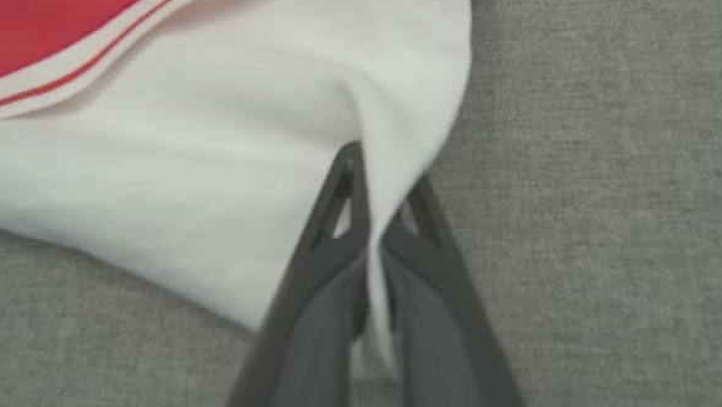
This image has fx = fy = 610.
[request] Checking: how far is the spot at x=118, y=302 from my camera right now? No need to be exact. Reply in plain English.
[reply] Looks like 0.13 metres.
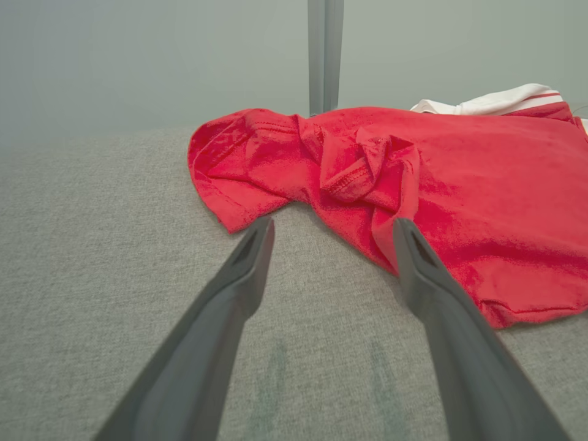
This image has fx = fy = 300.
[request] Checking: how far is the spot at x=171, y=29 from my camera right now? No need to be exact. Reply in plain English.
[reply] Looks like 0.48 metres.
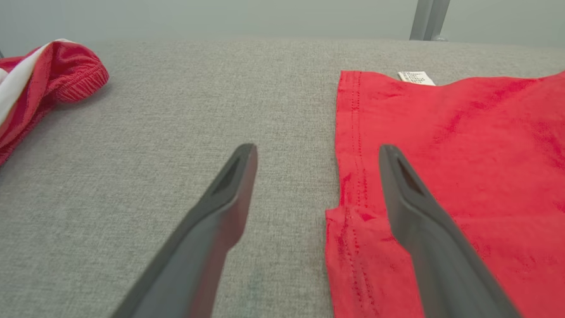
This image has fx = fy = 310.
[request] Checking: how far is the spot at x=299, y=53 from my camera right now? No need to be exact. Reply in plain English.
[reply] Looks like 0.29 metres.
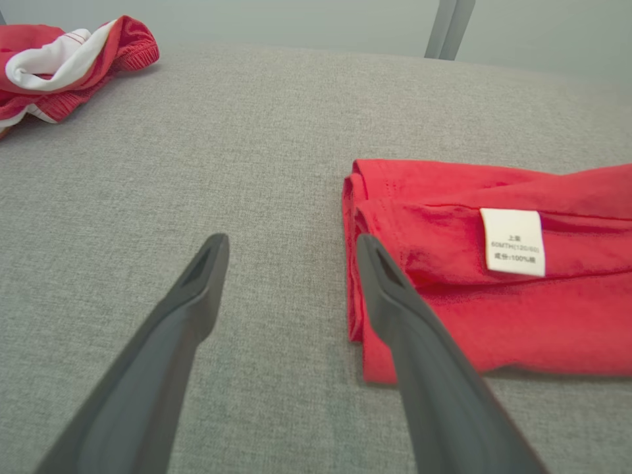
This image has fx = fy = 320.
[request] Checking: how far is the spot at x=299, y=265 from my camera right now? No need to be exact. Reply in plain English.
[reply] Looks like 0.16 metres.
